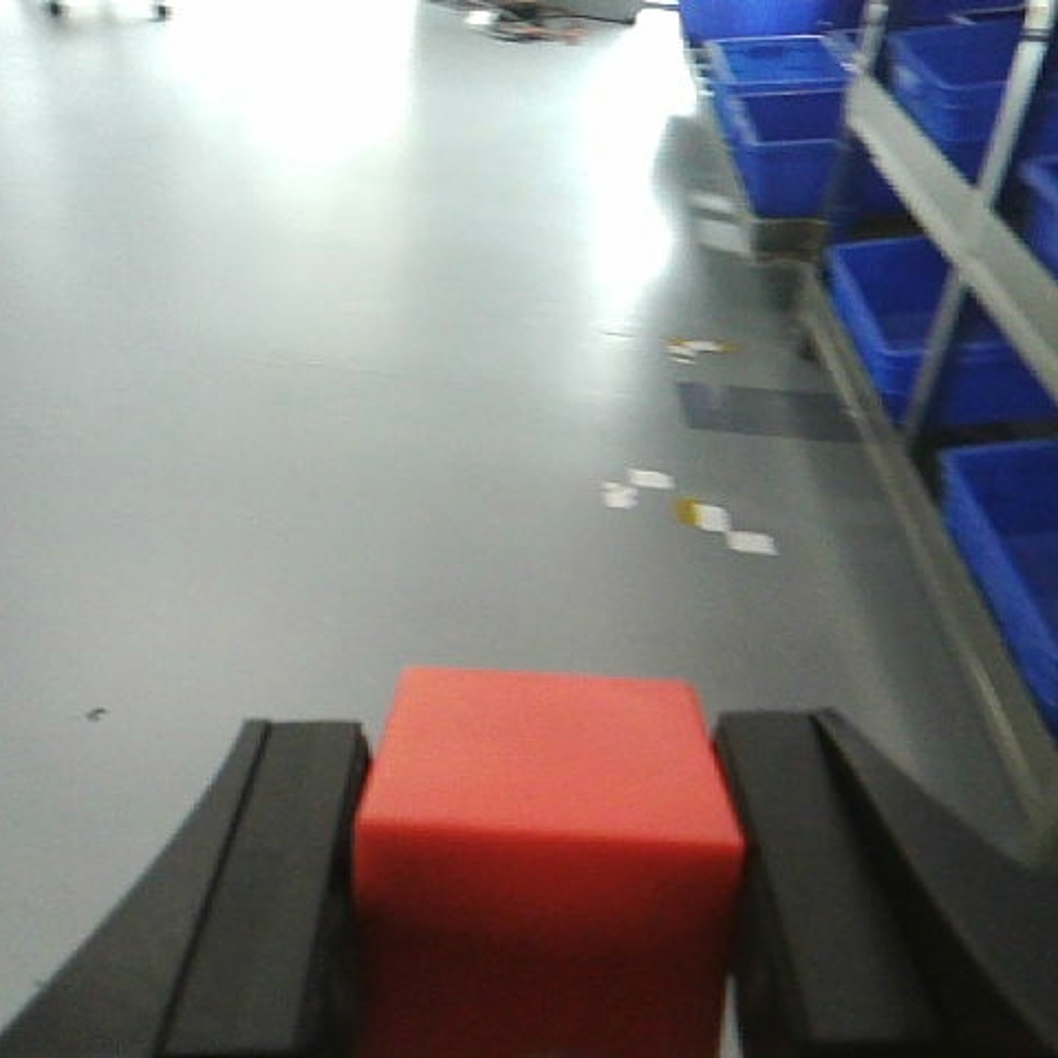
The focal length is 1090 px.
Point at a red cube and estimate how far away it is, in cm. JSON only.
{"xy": [547, 836], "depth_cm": 9.5}
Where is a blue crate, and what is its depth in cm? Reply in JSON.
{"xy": [1056, 549], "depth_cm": 156.8}
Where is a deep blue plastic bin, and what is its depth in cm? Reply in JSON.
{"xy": [884, 281], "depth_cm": 211.3}
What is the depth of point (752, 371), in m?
2.265
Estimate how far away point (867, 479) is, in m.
1.982
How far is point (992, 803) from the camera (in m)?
1.403
